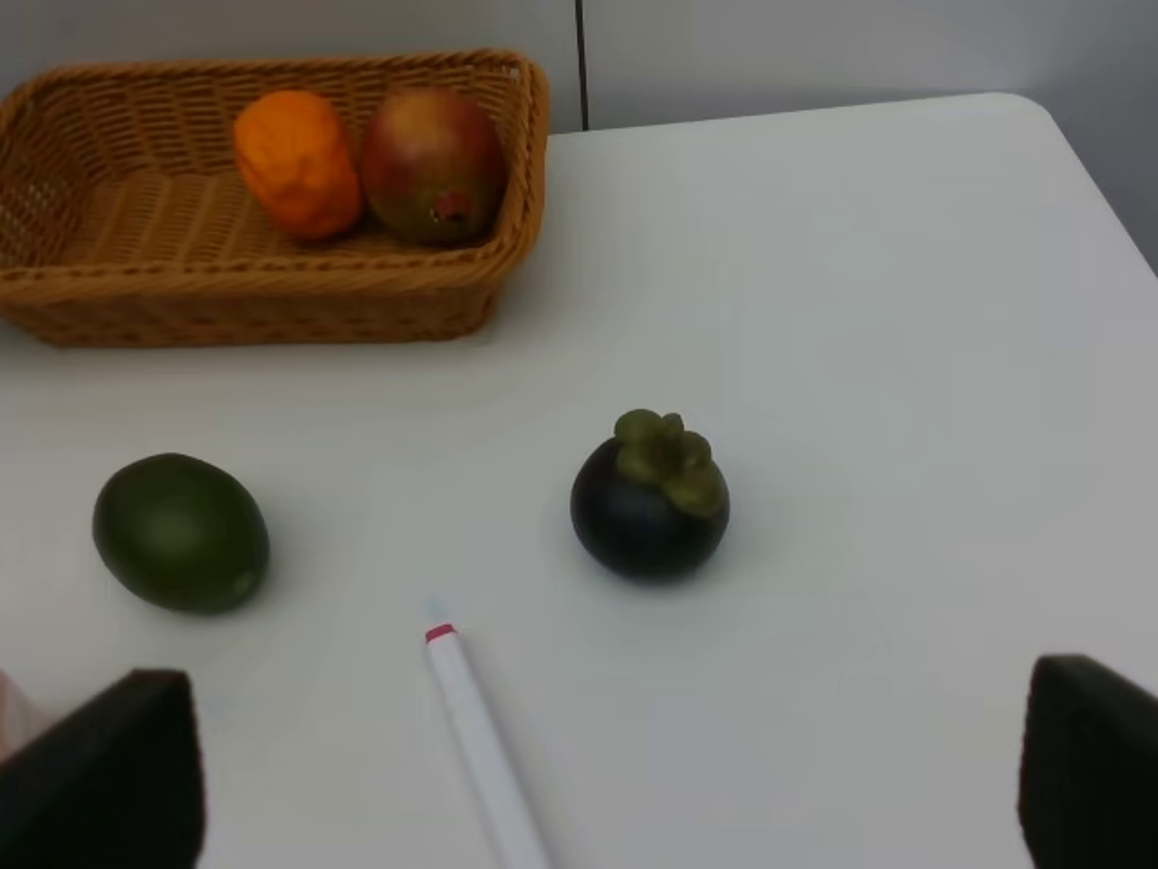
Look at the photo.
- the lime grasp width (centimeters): 6.7
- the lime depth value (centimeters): 40.6
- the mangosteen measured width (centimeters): 6.0
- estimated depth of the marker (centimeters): 38.7
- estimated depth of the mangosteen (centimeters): 40.3
